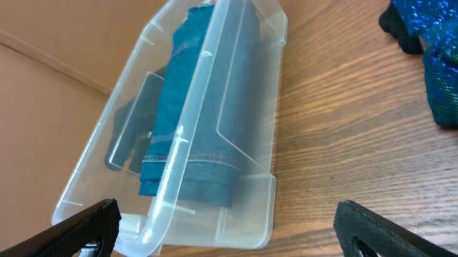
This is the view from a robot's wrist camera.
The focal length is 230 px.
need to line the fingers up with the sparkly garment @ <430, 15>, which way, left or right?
Right, that's it.
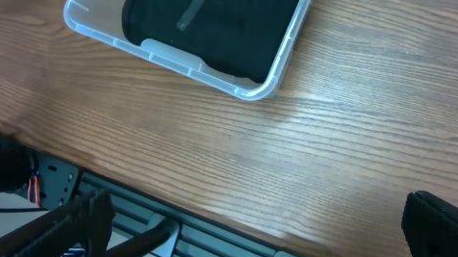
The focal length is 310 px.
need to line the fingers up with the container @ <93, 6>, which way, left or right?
Left, that's it.
